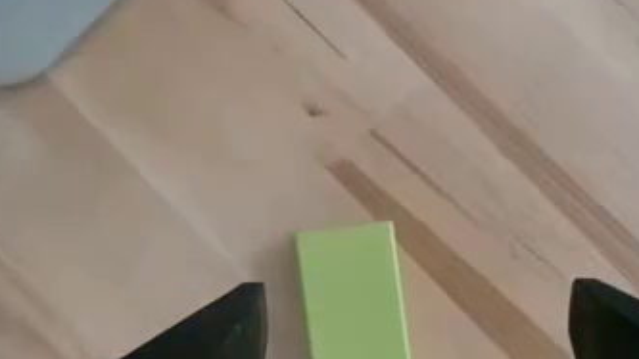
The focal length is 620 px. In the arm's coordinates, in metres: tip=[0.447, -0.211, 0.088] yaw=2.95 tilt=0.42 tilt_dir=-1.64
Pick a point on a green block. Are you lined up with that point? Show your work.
Green block: pixel (348, 256)
Going straight down, the gripper lands at: (415, 275)
Error right in the picture ≈ -0.021 m
Error up in the picture ≈ 0.006 m
Picture right, in the arm's axes = (cos(yaw), sin(yaw)) = (cos(2.95), sin(2.95)) = (-0.982, 0.190)
Picture up, in the arm's axes = (-sin(yaw), cos(yaw)) = (-0.190, -0.982)
Move = error right · picture right + error up · picture up = -0.021 · (-0.982, 0.190) + 0.006 · (-0.190, -0.982) = (0.019, -0.010) m
Goal = tip + move = (0.447, -0.211) + (0.019, -0.010) = (0.466, -0.221) m
Length of the move = √(0.019² + (-0.010)²) = 0.021 m
Lined up (within 0.02 m)? 0.021 ≥ 0.02, so no
